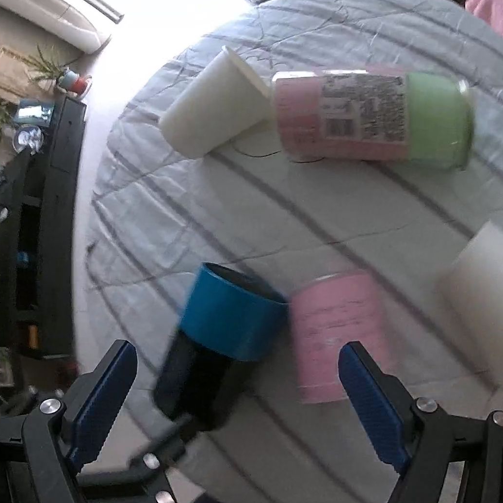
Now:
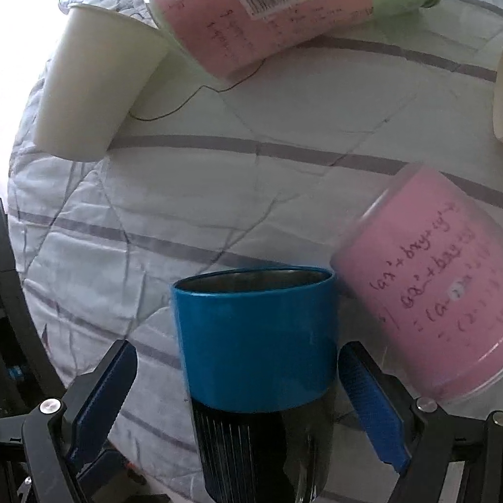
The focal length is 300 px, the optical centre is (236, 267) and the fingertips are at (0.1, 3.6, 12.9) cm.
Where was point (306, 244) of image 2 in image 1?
[288, 281]
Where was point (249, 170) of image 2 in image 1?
[280, 220]
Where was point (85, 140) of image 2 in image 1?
[190, 145]
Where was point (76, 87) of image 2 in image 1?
[202, 112]
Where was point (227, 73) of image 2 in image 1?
[297, 156]
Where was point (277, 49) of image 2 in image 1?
[334, 156]
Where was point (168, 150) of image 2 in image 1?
[241, 179]
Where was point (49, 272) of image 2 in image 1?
[120, 207]
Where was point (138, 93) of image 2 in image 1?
[239, 132]
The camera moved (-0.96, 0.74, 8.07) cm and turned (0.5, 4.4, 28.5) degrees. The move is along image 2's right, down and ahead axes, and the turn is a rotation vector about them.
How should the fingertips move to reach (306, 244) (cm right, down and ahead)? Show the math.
In image 1: (288, 281)
Lens distortion: small
Corrected for the turn = (288, 281) rotated by (-0.5, -4.4, -28.5) degrees = (266, 263)
Disparity in x = 266 - 306 = -40 px
Pixels from centre = 266 - 236 = 30 px
Depth = (focal length * move right - pixels from centre * move ahead) / disparity = (300 * (-0.96) - 30 * 8.07) / (-40) = (-288 - 242.1) / (-40) = -530.1 / (-40) = 13.3 cm
Right of the camera = (x - centre x) * depth / focal length = (306 - 236) * 13.3 / 300 = 3.1 cm
Down from the camera = (y - centre y) * depth / focal length = (244 - 267) * 13.3 / 300 = -1.0 cm
From the fingertips = (right, down, depth) - fingertips = (3.1, -1.0, 13.3) - (0.1, 3.6, 12.9) = (3.0, -4.6, 0.4) cm
Would the fingertips close on that exact spot? no
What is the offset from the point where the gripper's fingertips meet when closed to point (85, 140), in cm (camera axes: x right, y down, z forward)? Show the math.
In image 1: (190, 145)
Lens distortion: too large to triangulate
Depth by eye: about 14.2 cm
Right of the camera: about -8.5 cm
Down from the camera: about -7.1 cm
From the fingertips = (right, down, depth) - fingertips = (-8.5, -7.1, 14.2) - (0.1, 3.6, 12.9) = (-8.6, -10.7, 1.3) cm
Would the fingertips close on that exact spot? no
